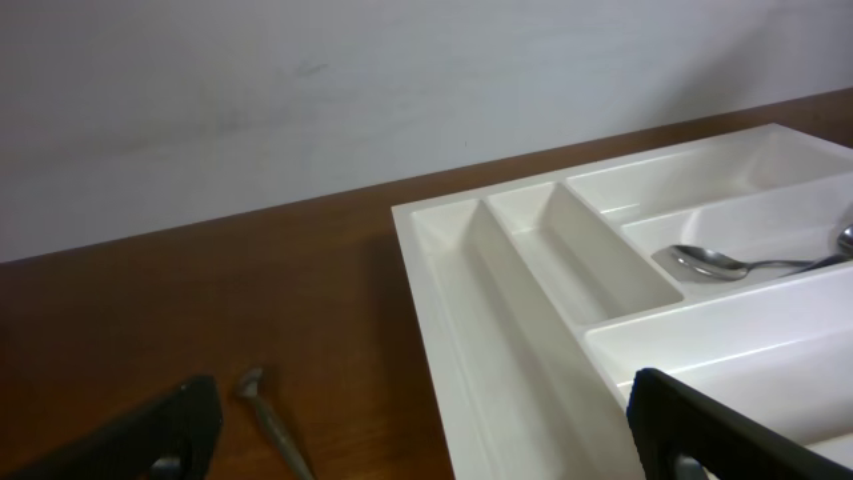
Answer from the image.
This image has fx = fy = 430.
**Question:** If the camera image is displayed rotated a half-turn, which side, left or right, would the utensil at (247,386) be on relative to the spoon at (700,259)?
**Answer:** right

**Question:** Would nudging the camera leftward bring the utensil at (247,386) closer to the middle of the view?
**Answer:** yes

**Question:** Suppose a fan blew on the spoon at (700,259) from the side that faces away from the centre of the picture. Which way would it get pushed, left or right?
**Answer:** left

